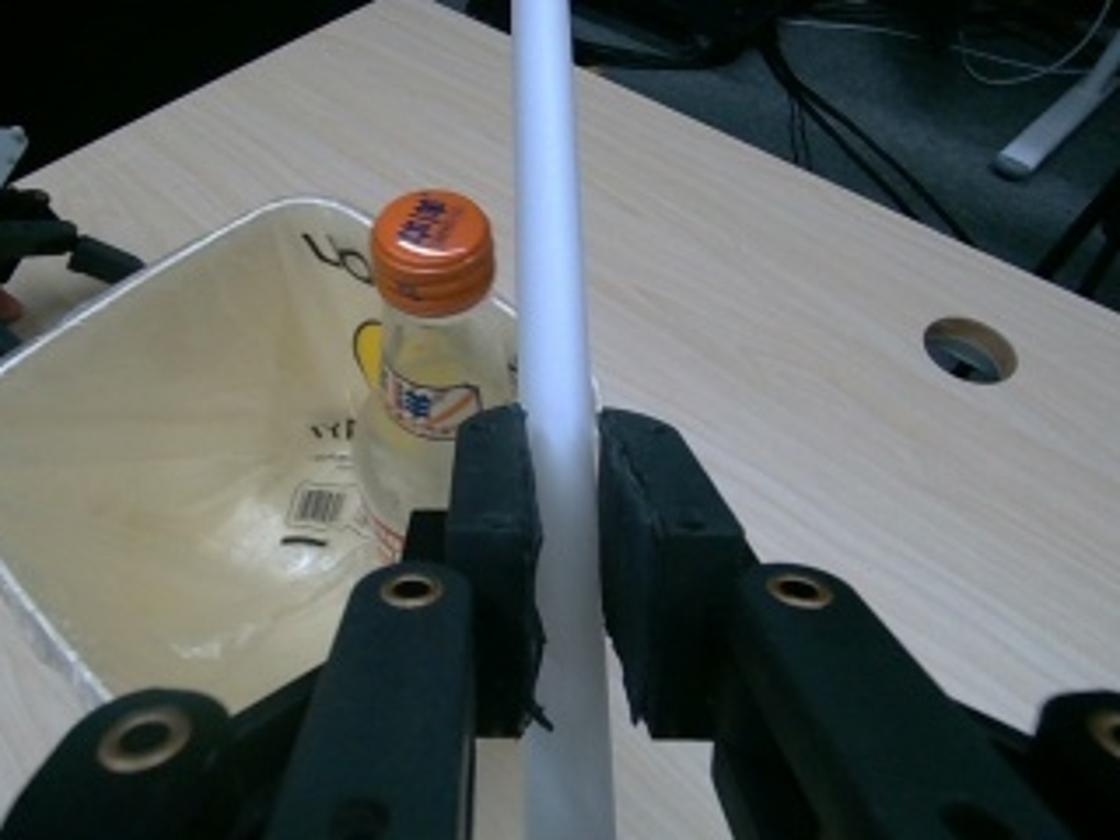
If y grows downward from the top of the photo, does the orange cap at pixel (432, 229) have a smaller y than the white straw at pixel (572, 694)?
(1) no
(2) yes
Answer:
(2)
Is the claim 'the white straw at pixel (572, 694) is nearer the camera than the orange cap at pixel (432, 229)' false?
(1) yes
(2) no
Answer:
(2)
